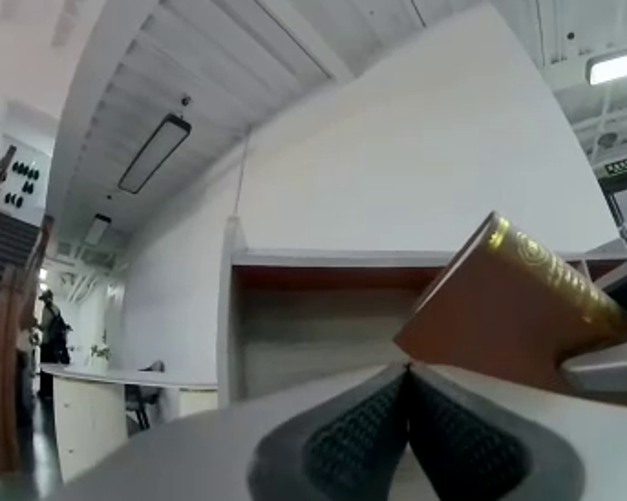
the book at x=514, y=315 depth (from camera) ... 145 millimeters
3D distance between the book at x=514, y=315 and the spot at pixel x=269, y=152 ... 1932 millimeters
the spot at pixel x=425, y=348 observed depth ... 235 millimeters
the spot at pixel x=167, y=238 compared to the spot at pixel x=203, y=375, nearer ... the spot at pixel x=203, y=375
the spot at pixel x=435, y=355 depth ... 230 millimeters
the spot at pixel x=269, y=152 compared to the spot at pixel x=501, y=225, nearer ... the spot at pixel x=501, y=225
range the spot at pixel x=501, y=225 to the spot at pixel x=435, y=355 ... 146 millimeters
